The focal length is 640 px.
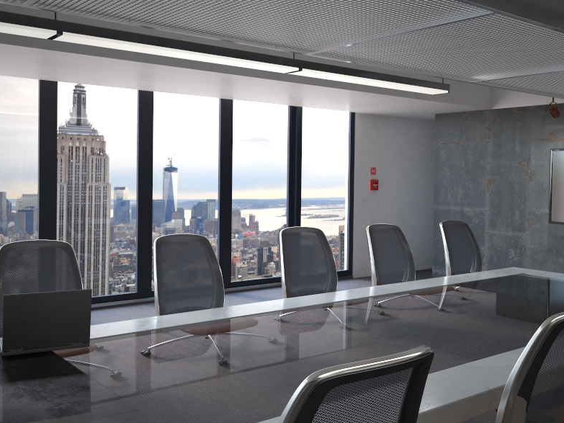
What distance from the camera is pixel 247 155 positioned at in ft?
28.6

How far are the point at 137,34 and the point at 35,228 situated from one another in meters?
3.41

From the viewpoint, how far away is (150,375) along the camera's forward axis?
103 inches

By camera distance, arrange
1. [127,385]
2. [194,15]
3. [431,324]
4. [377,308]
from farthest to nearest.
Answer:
[377,308]
[431,324]
[194,15]
[127,385]

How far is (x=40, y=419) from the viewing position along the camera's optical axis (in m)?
2.14

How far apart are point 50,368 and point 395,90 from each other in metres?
5.81

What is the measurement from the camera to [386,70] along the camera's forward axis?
295 inches

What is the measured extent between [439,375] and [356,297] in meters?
1.70

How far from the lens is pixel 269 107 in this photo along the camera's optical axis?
8881 mm

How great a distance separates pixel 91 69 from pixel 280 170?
3565 millimetres

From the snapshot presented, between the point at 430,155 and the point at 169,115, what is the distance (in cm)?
491

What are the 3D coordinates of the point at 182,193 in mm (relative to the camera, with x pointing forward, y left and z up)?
(8134, 1257, 230)

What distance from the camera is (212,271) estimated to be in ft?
13.9

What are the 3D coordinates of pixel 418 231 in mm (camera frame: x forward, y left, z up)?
(10781, -2310, -342)

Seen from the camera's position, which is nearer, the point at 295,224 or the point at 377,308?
the point at 377,308

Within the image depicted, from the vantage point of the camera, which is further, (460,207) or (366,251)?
(366,251)

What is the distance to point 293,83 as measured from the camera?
22.0 feet

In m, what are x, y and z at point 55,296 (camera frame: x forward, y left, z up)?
(2.88, 1.00, -0.38)

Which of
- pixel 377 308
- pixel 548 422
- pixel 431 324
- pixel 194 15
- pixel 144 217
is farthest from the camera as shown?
pixel 144 217

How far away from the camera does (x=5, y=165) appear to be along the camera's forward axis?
6.85 metres

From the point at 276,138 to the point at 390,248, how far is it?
4065 mm

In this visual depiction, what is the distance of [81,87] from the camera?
728cm
